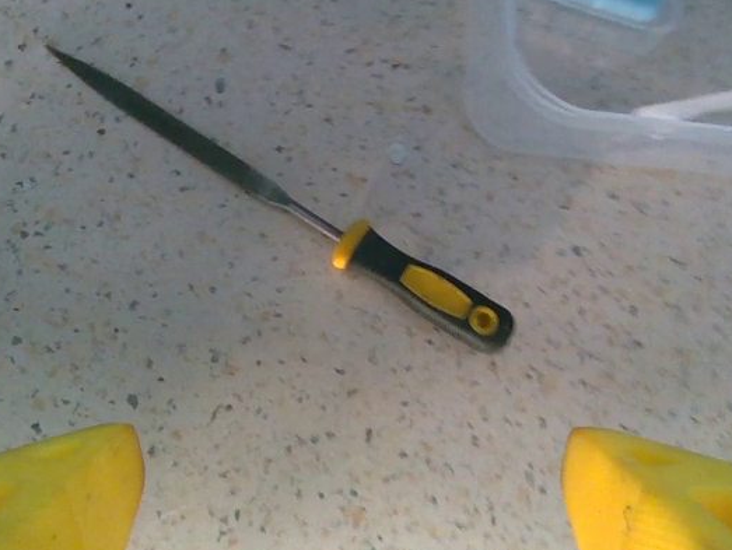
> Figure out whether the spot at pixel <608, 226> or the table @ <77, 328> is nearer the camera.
table @ <77, 328>
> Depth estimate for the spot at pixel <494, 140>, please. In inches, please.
7.6
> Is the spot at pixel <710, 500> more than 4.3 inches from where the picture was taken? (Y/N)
N
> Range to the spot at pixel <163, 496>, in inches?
6.3
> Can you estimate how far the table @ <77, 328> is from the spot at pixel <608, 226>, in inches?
7.2
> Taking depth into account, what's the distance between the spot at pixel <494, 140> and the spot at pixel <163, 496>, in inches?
6.3
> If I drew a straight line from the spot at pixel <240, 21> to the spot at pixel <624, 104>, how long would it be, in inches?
5.7
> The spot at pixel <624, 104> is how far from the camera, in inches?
8.2
